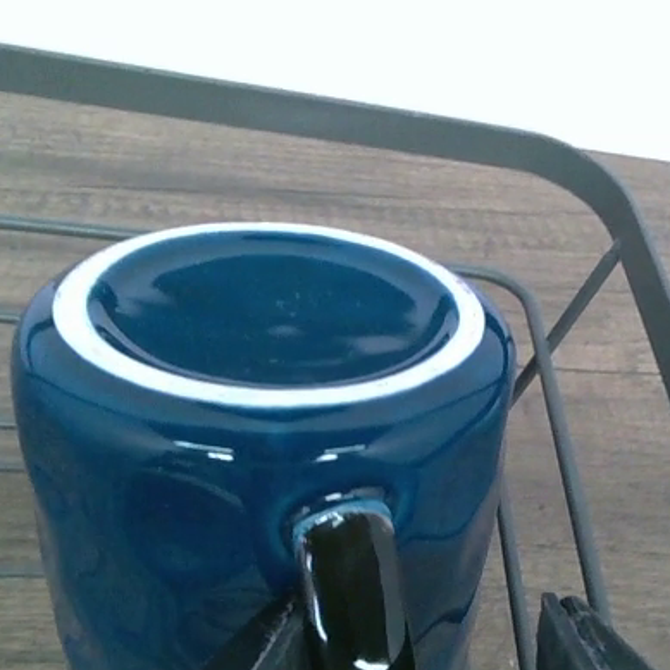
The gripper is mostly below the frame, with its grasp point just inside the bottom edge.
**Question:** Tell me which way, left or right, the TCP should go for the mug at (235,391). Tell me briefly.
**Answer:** Left!

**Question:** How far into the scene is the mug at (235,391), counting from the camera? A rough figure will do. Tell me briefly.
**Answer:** About 4 inches from the camera.

